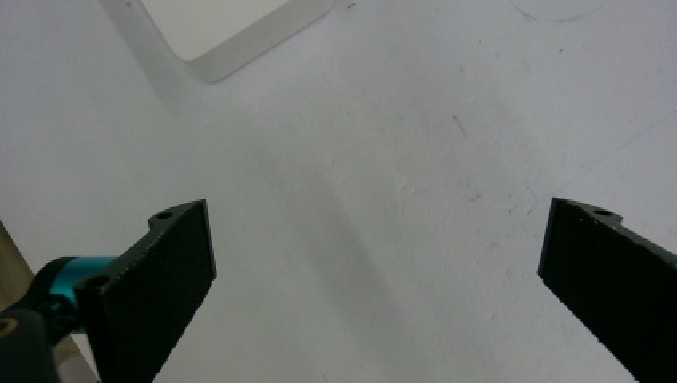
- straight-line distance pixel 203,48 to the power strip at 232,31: 16 mm
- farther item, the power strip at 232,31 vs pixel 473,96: pixel 473,96
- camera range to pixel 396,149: 186 mm
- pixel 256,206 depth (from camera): 185 mm
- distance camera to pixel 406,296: 182 mm
